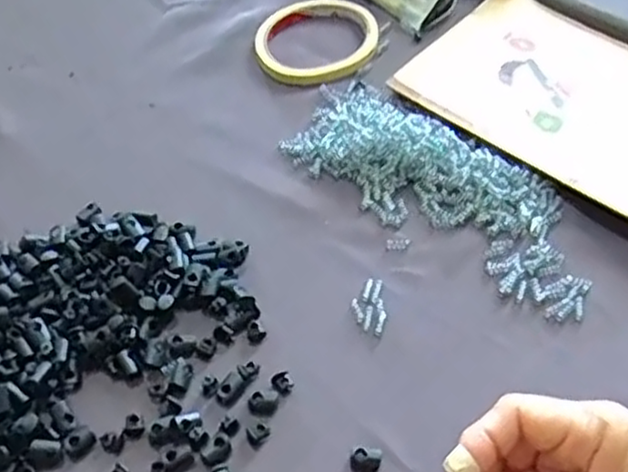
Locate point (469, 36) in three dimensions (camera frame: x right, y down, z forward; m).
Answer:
(0.114, -0.146, 0.535)

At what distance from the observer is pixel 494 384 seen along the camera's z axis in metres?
0.38

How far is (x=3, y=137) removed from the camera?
510 millimetres

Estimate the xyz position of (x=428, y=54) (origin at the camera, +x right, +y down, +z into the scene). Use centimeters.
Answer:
(8.2, -13.0, 52.1)

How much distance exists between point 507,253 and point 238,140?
0.20 m

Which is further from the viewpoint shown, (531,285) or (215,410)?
(531,285)

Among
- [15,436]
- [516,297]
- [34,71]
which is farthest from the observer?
[34,71]

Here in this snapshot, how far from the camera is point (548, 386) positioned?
376 millimetres

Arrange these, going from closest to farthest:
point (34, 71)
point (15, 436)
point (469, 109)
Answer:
point (15, 436) < point (469, 109) < point (34, 71)

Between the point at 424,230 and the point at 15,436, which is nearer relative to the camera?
the point at 15,436

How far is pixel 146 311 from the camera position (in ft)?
1.30

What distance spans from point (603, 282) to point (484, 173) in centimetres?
9.5

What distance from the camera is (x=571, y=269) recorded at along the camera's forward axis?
16.39 inches

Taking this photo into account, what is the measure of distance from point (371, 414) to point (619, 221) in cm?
18.9

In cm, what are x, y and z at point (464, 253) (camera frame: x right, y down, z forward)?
(8.8, 1.0, 43.0)

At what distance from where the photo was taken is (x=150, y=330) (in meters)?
0.40

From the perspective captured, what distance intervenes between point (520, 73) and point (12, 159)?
356 millimetres

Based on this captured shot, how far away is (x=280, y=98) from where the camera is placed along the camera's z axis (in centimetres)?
52.4

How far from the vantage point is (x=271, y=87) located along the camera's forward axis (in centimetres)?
53.3

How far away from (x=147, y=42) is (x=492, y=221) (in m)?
0.31

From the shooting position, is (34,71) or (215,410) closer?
(215,410)

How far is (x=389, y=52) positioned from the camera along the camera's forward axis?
54.4 centimetres

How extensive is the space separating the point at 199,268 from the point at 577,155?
0.25 m
